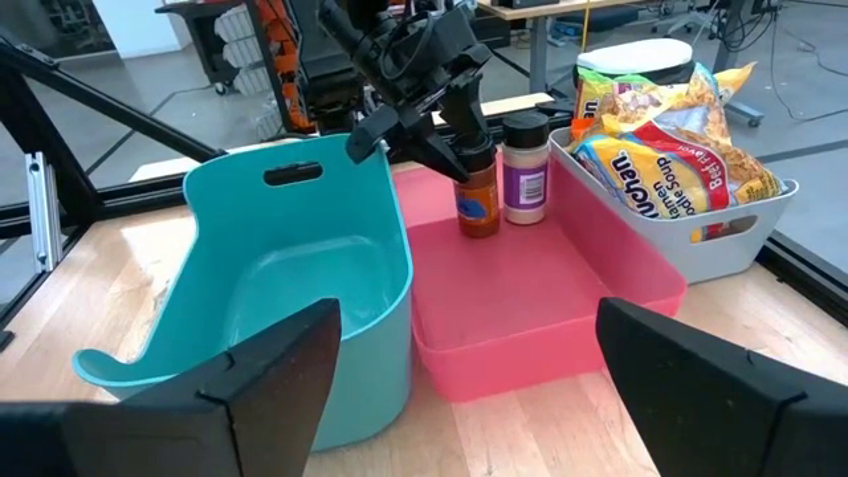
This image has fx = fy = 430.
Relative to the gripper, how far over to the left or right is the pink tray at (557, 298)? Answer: About 10.4 centimetres to the right.
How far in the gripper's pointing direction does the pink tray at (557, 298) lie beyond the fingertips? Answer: Roughly 23.9 centimetres.
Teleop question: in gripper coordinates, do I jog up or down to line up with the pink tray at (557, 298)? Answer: Go down.
